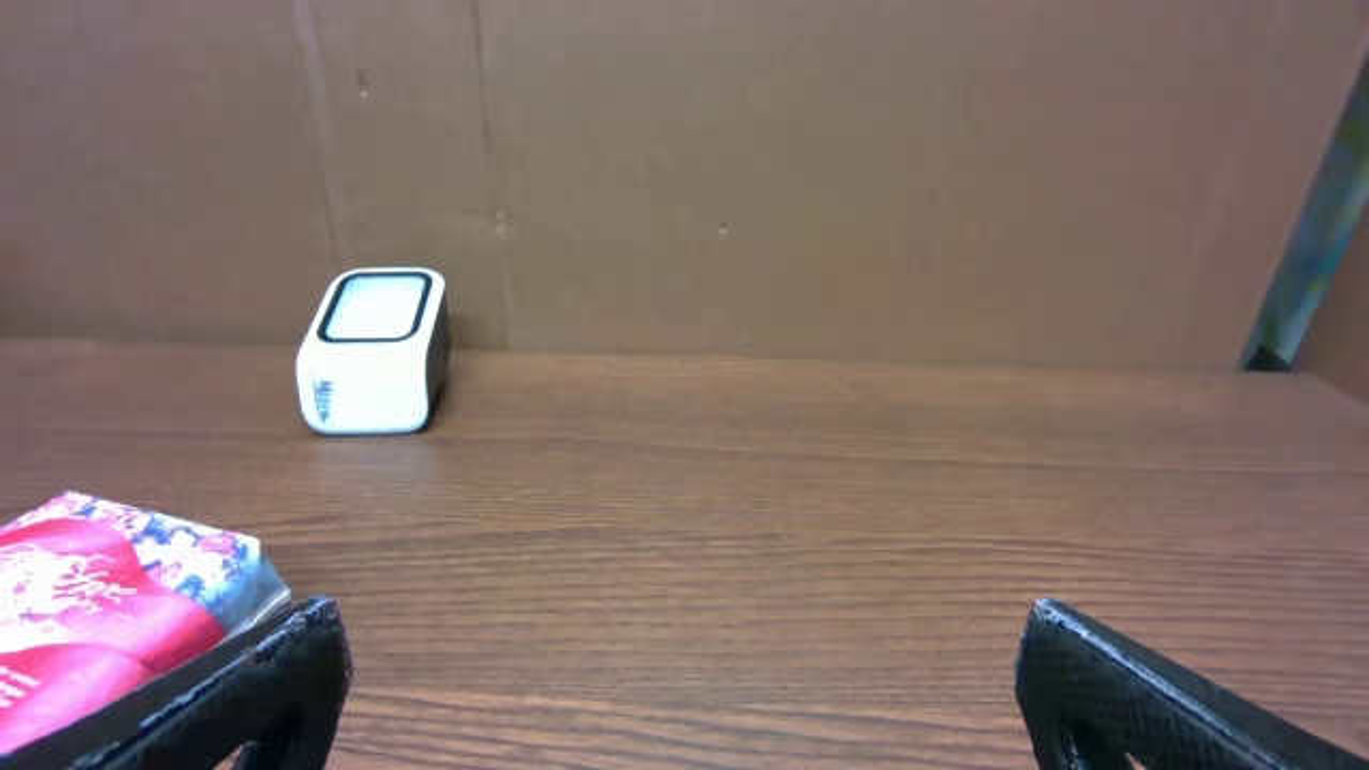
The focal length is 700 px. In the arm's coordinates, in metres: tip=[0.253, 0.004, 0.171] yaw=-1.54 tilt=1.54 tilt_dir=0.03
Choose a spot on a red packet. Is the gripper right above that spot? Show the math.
Red packet: at (108, 589)
Spot straight below the gripper: below the picture
Offset right in the picture ~ -0.224 m
Offset up in the picture ~ 0.137 m
Picture right, in the arm's axes = (cos(yaw), sin(yaw)) = (cos(-1.54), sin(-1.54)) = (0.031, -1.000)
Picture up, in the arm's axes = (-sin(yaw), cos(yaw)) = (1.000, 0.031)
Move = offset right * picture right + offset up * picture up = -0.224 * (0.031, -1.000) + 0.137 * (1.000, 0.031) = (0.130, 0.228) m
Goal = tip + move = (0.253, 0.004) + (0.130, 0.228) = (0.383, 0.232) m
Length of the move = sqrt(0.130**2 + 0.228**2) = 0.262 m
Lined up (within 0.02 m)? 0.262 >= 0.02, so no
